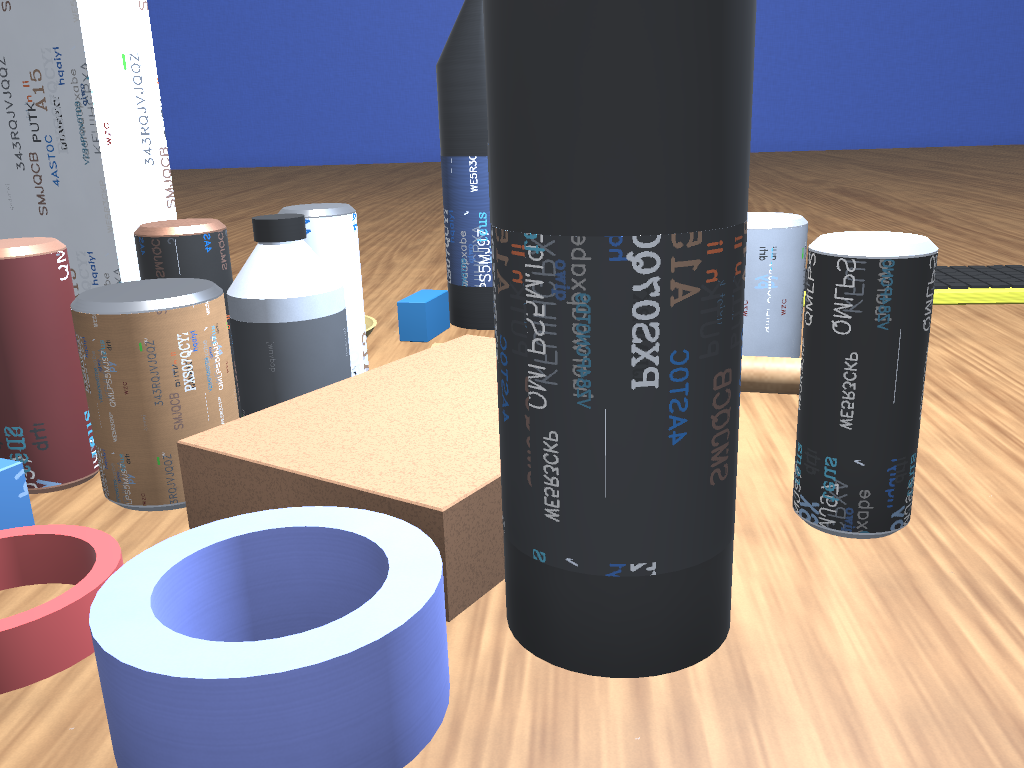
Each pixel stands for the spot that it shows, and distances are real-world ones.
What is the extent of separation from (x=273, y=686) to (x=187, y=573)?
8.4 cm

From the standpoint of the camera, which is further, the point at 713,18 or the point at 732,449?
the point at 732,449

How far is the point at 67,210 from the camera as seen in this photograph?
612 millimetres

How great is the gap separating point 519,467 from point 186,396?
217 mm

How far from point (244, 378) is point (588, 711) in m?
0.313

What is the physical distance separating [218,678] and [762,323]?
0.511 m

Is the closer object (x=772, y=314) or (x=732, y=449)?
(x=732, y=449)

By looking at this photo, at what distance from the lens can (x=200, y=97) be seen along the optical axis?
3.695m

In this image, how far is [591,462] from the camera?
11.68 inches

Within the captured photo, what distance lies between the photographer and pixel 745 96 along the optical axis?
28.1cm

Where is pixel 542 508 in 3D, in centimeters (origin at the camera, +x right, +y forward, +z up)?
(1.1, 31.2, -4.3)

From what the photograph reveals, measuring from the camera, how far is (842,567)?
0.389 m

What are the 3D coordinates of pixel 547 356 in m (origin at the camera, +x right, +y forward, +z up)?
(0.012, 0.293, 0.009)

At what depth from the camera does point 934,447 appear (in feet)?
1.699

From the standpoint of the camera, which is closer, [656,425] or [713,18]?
[713,18]

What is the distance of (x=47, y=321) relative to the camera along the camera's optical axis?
0.474 metres

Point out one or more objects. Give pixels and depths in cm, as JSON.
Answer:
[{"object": "can", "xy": [42, 368], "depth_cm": 47.6}]

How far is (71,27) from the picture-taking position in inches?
22.29
